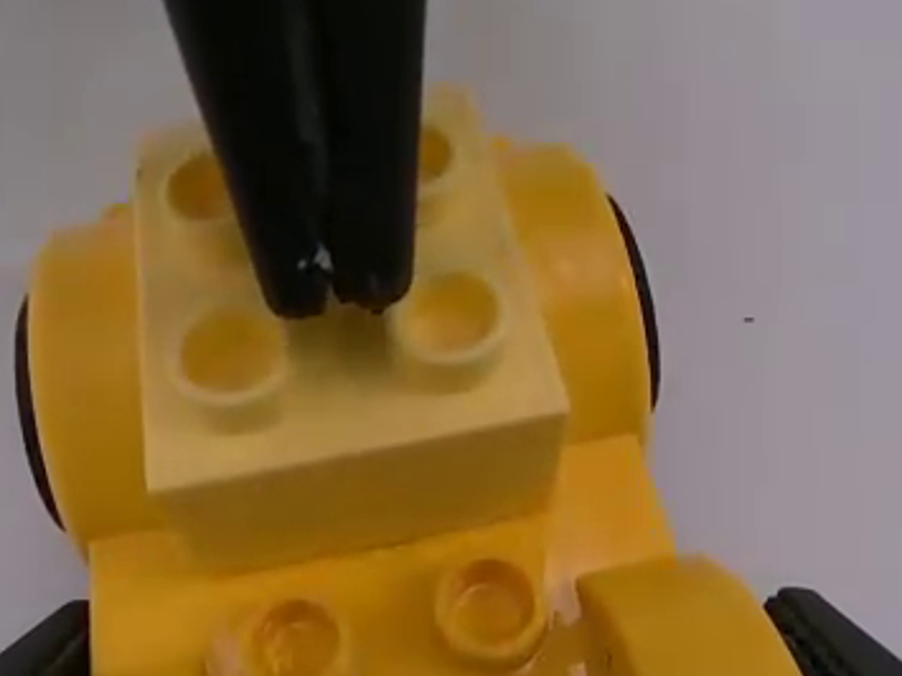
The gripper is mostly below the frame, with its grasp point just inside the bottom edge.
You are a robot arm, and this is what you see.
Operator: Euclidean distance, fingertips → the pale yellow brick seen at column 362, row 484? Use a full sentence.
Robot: From the end effector fingertips to the pale yellow brick seen at column 362, row 484 it is 0.025 m.
